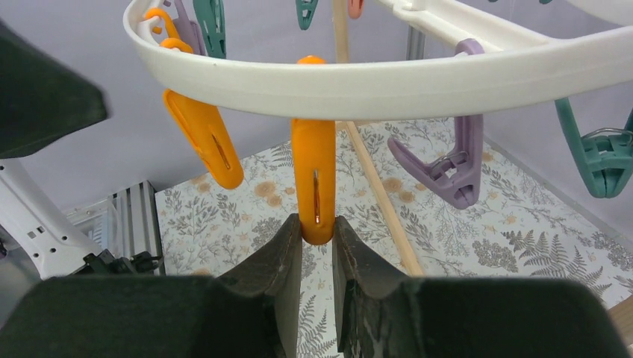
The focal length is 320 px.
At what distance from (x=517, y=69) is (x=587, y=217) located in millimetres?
638

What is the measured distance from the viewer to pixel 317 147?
0.109 m

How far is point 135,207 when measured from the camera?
2.271 feet

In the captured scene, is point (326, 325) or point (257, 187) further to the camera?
point (257, 187)

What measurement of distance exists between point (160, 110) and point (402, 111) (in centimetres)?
68.2

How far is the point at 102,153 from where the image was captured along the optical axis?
2.176 feet

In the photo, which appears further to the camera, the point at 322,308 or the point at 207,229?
the point at 207,229

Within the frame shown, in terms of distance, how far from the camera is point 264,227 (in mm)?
620

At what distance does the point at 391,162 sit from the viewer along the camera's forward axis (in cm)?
69.3

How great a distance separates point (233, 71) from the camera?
92 millimetres

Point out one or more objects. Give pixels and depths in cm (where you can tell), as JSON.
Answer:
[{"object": "orange peg", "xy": [314, 175], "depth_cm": 11.6}, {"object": "hanger", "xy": [418, 82]}]

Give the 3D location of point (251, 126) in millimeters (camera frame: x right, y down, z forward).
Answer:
(-160, -134, 766)

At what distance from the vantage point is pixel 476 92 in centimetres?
8.0

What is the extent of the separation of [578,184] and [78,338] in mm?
722

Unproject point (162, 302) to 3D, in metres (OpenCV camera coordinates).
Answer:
(-0.016, 0.012, 0.033)

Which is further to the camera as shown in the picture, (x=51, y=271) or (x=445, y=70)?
(x=51, y=271)

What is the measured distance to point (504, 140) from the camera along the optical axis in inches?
26.74
